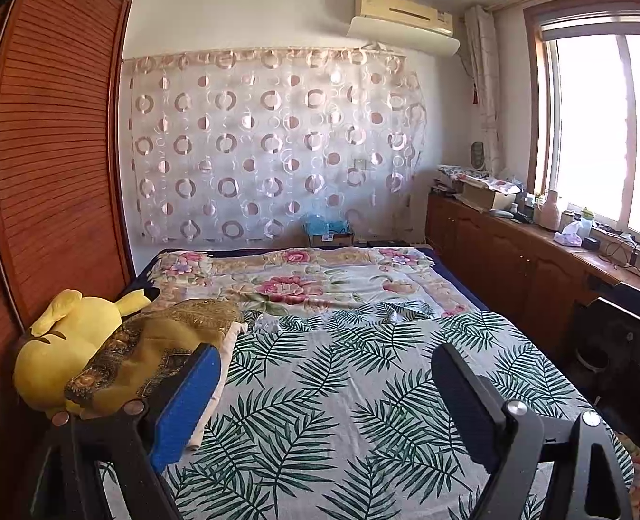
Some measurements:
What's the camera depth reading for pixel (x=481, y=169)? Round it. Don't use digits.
Two hundred six centimetres.
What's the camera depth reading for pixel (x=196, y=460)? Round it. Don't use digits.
Twenty-five centimetres.
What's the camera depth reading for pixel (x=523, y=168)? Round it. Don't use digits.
One hundred sixty-nine centimetres.
